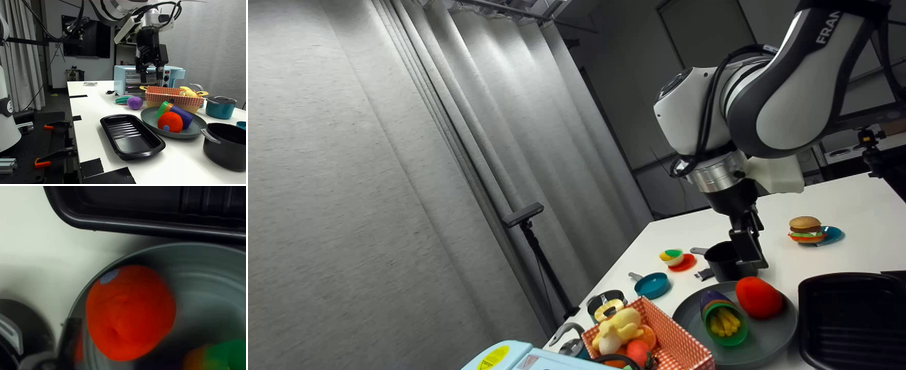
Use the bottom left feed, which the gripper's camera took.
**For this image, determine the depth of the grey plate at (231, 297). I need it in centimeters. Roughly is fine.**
33 cm

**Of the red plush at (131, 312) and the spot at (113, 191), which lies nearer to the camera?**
the red plush at (131, 312)

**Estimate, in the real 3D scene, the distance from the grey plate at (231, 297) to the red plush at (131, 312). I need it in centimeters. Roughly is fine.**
10 cm

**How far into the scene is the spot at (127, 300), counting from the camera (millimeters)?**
287 mm

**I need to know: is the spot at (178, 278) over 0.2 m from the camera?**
yes

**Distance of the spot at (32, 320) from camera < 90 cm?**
yes

